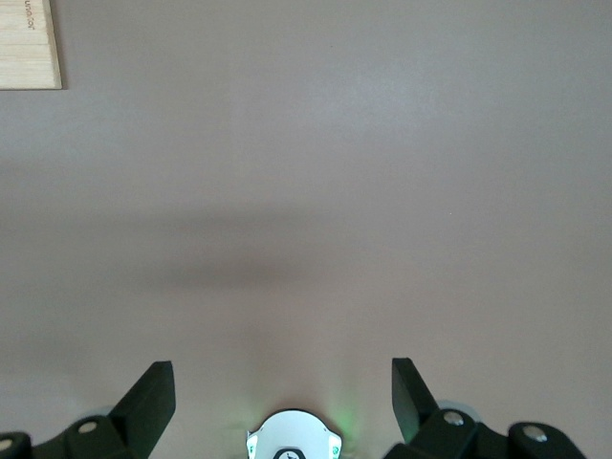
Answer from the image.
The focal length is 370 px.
- range to the spot at pixel (433, 14): 0.562 meters.
- range the spot at pixel (358, 41) to the spot at pixel (433, 14): 0.121 meters.
- the spot at pixel (348, 319) z distance from camera: 0.678 meters.
- depth to the spot at pixel (540, 15): 0.558 meters.
- the spot at pixel (308, 290) distance from viewpoint: 0.668 meters.
- the spot at pixel (102, 56) z-depth: 0.591 meters.
